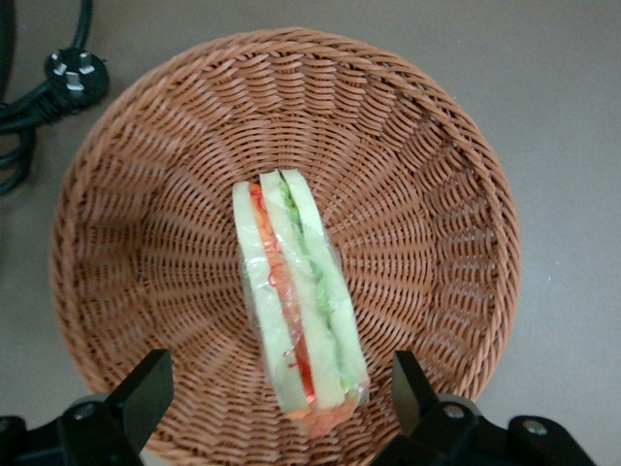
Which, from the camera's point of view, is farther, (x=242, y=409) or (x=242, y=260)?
(x=242, y=409)

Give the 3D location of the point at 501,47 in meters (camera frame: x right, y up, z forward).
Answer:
(0.140, 0.143, 0.279)

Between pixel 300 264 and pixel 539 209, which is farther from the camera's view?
pixel 539 209

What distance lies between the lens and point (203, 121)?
0.843ft

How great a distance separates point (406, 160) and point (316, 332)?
0.486 ft

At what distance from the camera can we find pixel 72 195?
0.225m

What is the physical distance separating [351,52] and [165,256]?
0.186m

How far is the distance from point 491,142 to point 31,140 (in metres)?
0.338

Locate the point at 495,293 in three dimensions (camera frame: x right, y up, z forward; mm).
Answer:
(115, -35, 236)

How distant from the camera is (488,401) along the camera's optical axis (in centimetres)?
30.2

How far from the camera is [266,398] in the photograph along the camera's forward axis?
0.282 m

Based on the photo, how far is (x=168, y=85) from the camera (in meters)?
0.222

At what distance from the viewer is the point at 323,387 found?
16.6cm

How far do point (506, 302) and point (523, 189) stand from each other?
0.103 metres

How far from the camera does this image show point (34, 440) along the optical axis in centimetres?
10.1

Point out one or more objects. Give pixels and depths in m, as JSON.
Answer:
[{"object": "sandwich", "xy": [296, 300], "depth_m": 0.190}, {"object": "black plug", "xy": [76, 74], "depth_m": 0.246}, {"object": "basket", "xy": [438, 195], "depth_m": 0.261}]

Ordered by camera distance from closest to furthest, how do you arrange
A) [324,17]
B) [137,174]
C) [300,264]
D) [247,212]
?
[300,264]
[247,212]
[137,174]
[324,17]

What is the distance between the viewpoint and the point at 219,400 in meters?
0.277
